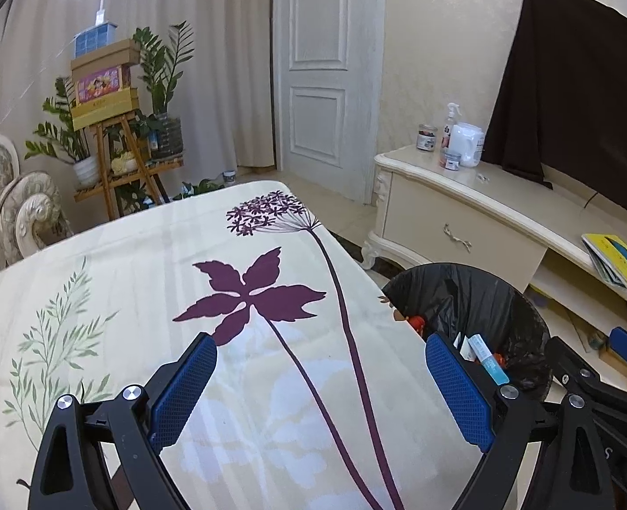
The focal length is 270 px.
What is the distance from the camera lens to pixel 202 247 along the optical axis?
1.001 ft

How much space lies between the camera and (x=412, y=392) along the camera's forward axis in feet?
0.540

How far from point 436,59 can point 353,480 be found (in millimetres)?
1490

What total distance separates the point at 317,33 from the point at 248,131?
0.909 meters

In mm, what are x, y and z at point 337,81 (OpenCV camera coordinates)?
(140, -1063, 1427)

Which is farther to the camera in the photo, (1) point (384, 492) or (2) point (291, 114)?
(2) point (291, 114)

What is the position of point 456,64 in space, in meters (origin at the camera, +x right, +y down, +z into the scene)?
(0.659, -0.897, 0.917)

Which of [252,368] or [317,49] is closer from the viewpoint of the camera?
[252,368]

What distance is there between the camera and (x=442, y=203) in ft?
2.658

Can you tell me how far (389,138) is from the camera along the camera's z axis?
4.641 feet

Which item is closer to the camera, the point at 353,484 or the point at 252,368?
the point at 353,484

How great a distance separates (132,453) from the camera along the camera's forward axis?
3.9cm

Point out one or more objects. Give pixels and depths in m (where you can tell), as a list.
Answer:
- flowered tablecloth (144, 286): 0.253 m
- armchair (7, 201)
- bin (490, 303): 0.356 m

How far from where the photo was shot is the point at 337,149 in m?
1.690

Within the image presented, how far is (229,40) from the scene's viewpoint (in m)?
1.411

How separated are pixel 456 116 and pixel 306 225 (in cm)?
98.7

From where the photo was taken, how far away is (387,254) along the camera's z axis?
1080 millimetres

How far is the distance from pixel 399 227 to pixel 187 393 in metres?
1.009
